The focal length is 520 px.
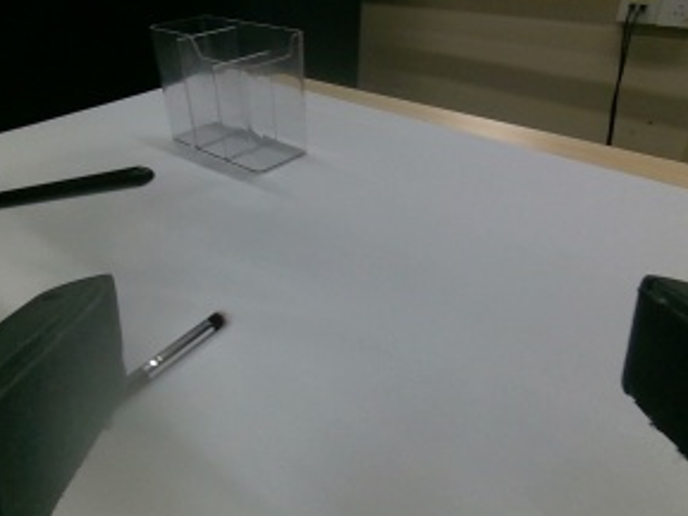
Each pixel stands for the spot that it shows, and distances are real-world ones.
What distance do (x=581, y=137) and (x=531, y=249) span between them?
1.320 metres

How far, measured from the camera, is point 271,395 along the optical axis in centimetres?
22.9

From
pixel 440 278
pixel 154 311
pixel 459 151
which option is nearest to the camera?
pixel 154 311

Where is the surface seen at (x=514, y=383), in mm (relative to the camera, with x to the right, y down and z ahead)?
(76, 56, 234)

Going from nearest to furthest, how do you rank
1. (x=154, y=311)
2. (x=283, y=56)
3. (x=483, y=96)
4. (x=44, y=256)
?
(x=154, y=311) < (x=44, y=256) < (x=283, y=56) < (x=483, y=96)

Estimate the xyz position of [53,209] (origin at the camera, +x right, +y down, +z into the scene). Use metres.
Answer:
(-0.216, -0.036, 0.376)

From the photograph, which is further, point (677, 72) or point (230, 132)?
point (677, 72)

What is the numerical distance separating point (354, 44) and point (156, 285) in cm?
131.4

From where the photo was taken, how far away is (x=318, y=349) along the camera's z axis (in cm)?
25.2

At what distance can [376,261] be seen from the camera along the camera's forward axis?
0.314 m

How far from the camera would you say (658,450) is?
20.4 cm

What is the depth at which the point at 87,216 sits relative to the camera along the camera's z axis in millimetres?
366

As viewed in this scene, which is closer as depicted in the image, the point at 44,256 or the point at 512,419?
the point at 512,419

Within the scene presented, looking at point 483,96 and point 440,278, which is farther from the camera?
point 483,96

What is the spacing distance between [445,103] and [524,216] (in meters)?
1.424

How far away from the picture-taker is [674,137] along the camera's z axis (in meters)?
1.348

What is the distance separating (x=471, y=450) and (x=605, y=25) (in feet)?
4.688

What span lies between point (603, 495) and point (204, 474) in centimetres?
14.7

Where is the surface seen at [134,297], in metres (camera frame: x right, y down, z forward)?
(-0.118, 0.022, 0.288)

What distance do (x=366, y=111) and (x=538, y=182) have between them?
0.212 metres

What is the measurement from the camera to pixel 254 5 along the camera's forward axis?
111.1 centimetres

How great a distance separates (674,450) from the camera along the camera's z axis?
20.4cm

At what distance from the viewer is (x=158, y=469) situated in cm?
19.9
